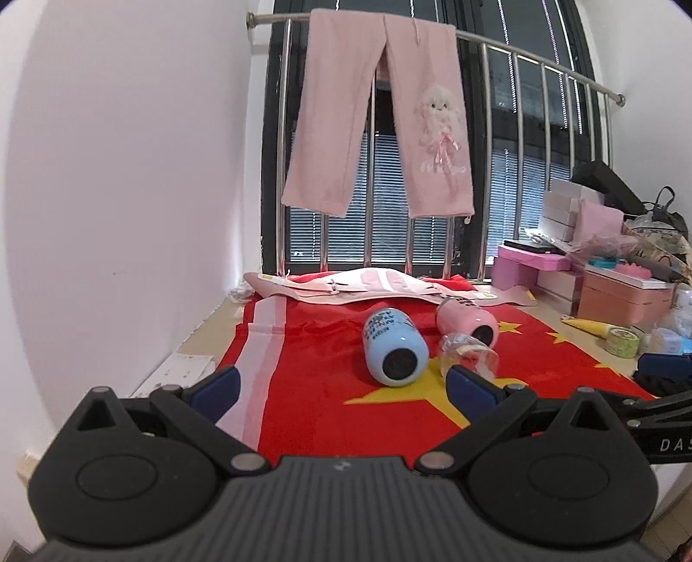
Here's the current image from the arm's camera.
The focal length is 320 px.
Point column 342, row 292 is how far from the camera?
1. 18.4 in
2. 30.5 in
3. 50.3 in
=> 2. 30.5 in
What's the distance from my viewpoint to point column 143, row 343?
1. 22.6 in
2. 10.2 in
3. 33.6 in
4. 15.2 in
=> 4. 15.2 in
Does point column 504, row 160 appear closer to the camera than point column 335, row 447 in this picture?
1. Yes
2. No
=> 2. No
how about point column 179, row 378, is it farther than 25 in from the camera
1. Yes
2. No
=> 2. No
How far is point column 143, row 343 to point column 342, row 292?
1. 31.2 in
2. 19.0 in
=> 2. 19.0 in
